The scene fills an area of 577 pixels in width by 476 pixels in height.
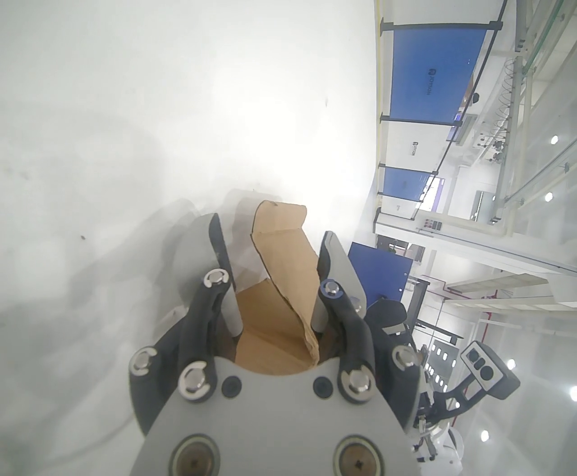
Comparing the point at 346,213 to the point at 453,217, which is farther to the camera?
the point at 453,217

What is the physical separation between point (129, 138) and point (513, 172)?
7.284 meters

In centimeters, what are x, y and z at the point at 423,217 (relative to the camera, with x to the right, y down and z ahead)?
(390.3, -53.9, 580.0)

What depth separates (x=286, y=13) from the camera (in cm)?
13.1

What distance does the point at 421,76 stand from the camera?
8.268ft

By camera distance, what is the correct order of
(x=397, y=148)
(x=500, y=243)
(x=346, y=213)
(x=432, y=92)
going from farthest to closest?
(x=500, y=243) > (x=397, y=148) > (x=432, y=92) > (x=346, y=213)

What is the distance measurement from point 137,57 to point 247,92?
64 mm

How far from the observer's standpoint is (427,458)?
26.4 centimetres

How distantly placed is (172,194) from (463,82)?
141.61 inches

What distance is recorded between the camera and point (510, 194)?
4748 mm

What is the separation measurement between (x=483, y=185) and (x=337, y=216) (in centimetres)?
714.0

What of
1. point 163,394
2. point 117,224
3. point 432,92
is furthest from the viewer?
point 432,92

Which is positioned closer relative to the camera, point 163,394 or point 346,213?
point 163,394

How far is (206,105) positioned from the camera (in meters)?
0.105

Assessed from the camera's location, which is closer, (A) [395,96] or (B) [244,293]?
(B) [244,293]

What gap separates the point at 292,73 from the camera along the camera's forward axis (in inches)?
6.17

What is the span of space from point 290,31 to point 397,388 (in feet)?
0.671

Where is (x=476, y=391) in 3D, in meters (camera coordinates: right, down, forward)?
(0.264, 0.207, 0.265)

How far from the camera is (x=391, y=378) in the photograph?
0.067m

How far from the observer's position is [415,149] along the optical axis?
144.56 inches

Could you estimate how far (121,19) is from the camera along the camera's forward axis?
0.065 meters

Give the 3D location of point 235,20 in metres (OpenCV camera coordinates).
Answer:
(-0.023, -0.110, 0.102)

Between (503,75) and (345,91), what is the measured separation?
6.419 meters
